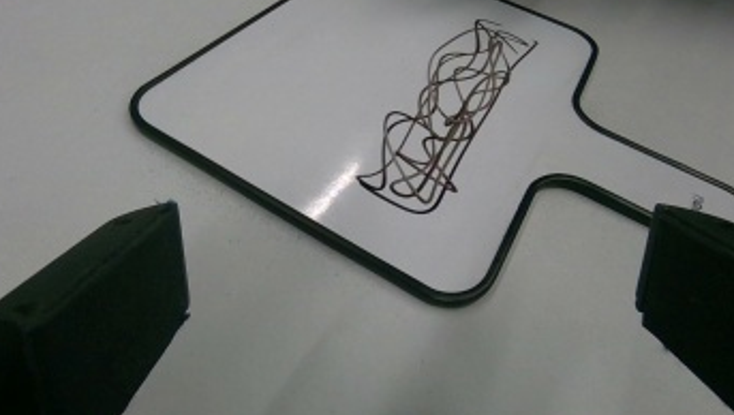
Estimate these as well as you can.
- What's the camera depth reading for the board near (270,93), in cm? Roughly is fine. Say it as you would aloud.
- twenty centimetres
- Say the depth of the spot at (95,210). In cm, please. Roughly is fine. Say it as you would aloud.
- sixteen centimetres
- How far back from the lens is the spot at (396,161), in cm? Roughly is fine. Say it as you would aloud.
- nineteen centimetres
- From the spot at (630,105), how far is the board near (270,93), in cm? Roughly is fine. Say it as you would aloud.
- eighteen centimetres
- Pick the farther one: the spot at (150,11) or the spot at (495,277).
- the spot at (150,11)
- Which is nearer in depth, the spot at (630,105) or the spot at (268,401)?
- the spot at (268,401)
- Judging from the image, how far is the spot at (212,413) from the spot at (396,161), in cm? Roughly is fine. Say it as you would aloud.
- eleven centimetres
